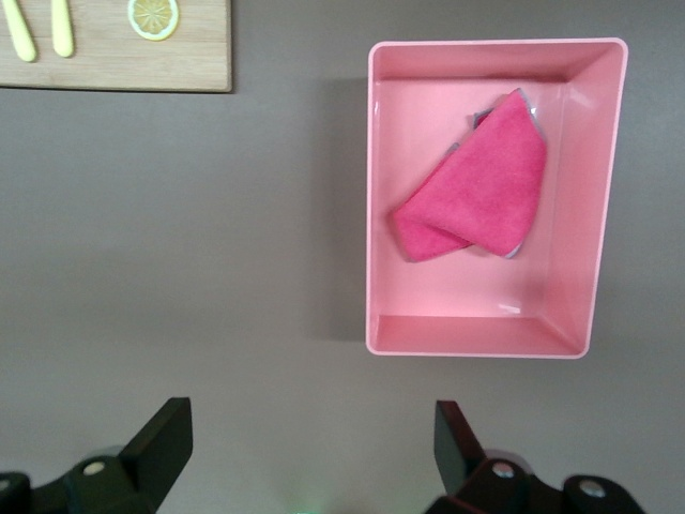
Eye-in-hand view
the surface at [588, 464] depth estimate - 58.2 centimeters
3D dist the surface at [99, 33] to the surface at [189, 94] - 12.1 centimeters
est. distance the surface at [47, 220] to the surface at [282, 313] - 34.0 centimeters
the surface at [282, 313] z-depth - 56.2 centimeters
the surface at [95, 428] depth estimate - 61.8 centimeters
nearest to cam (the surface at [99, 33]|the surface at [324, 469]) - the surface at [99, 33]
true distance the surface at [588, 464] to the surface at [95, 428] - 72.2 centimeters
